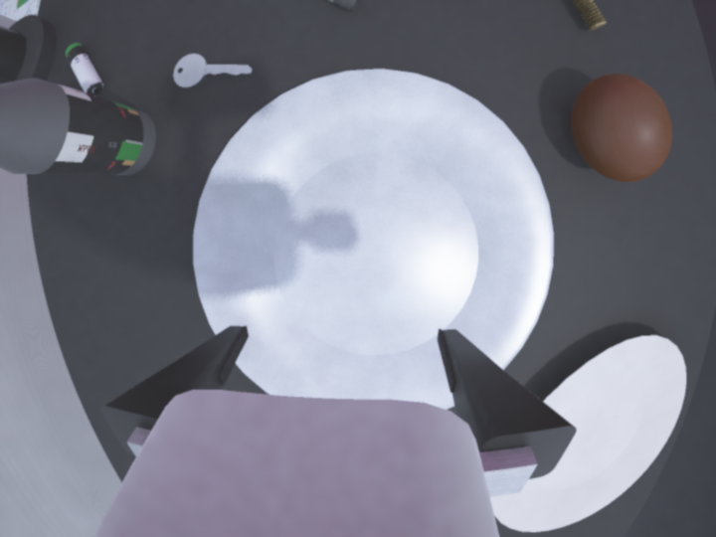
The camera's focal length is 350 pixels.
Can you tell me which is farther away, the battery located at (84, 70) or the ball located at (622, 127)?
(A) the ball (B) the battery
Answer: (B)
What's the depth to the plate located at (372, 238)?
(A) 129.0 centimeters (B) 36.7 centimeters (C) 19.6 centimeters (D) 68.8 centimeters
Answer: (C)
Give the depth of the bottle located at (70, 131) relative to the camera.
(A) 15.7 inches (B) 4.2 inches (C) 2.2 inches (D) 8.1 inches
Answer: (B)
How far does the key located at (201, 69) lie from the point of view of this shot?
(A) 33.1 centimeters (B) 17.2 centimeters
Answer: (B)
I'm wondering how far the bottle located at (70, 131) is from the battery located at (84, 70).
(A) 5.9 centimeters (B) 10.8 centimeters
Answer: (B)
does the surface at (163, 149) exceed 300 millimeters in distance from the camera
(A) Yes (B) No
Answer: (B)
